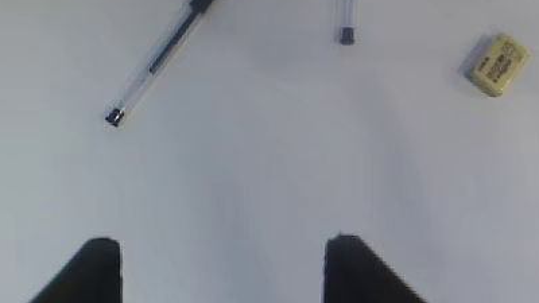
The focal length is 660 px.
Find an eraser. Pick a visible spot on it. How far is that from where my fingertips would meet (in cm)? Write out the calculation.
Where the fingertips would meet: at (224, 283), depth ≈ 12.0 cm
Eraser: at (497, 63), depth ≈ 39.6 cm
Forward = object depth - fingertip depth = 39.6 - 12.0 = 27.6 cm
Right of the fingertips ≈ 16.7 cm
Down from the fingertips ≈ -5.9 cm
Distance = sqrt(forward^2 + right^2 + down^2) = sqrt(27.6^2 + 16.7^2 + (-5.9)^2) = 32.8 cm
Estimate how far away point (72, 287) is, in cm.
9.7
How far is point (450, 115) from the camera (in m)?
0.398
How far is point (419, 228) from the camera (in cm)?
38.4
